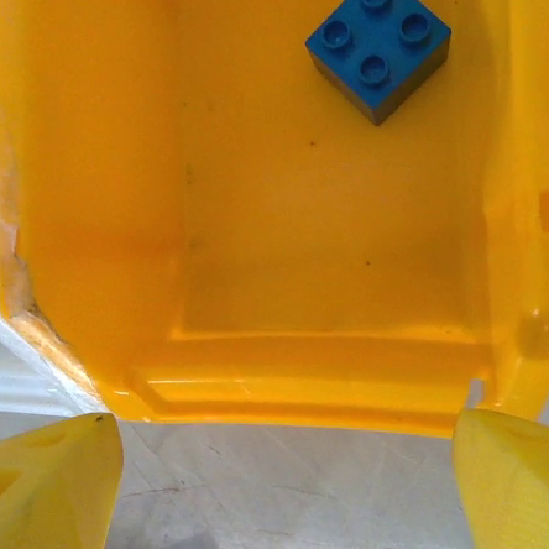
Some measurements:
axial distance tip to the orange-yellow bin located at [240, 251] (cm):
9
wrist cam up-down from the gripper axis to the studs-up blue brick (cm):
up by 6
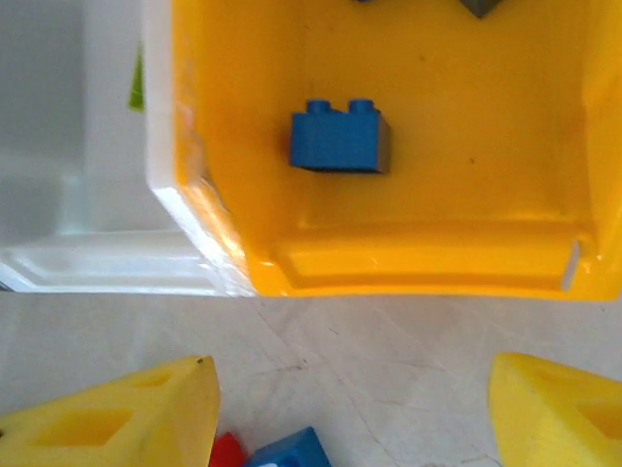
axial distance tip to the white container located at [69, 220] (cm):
12
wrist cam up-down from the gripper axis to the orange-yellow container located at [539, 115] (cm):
up by 3
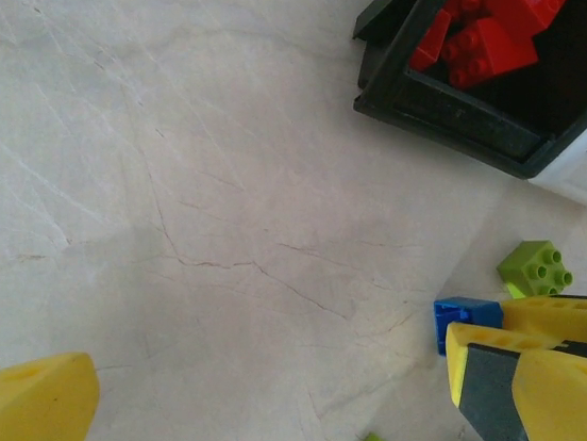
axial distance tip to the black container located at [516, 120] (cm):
15
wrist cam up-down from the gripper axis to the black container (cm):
up by 2
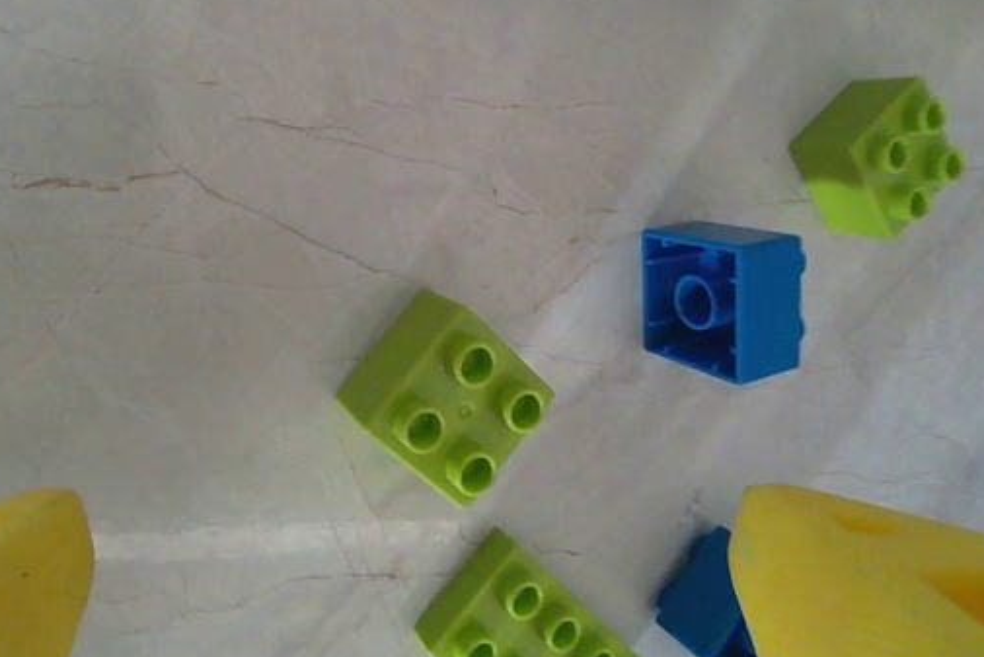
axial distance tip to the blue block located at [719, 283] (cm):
8
